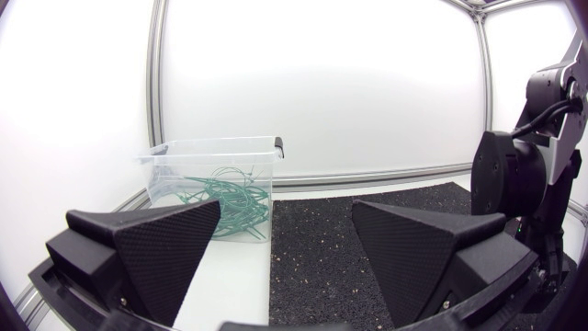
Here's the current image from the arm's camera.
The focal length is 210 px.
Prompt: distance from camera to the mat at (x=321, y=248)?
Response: 12.6 inches

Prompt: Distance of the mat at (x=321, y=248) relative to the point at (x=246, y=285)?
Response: 5.5 inches

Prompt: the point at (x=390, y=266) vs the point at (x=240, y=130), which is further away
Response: The point at (x=240, y=130)

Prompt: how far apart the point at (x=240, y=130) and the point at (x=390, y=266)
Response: 22.8 inches

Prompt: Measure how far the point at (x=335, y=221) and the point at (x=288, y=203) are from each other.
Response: 5.2 inches

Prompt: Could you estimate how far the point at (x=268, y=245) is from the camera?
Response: 13.8 inches

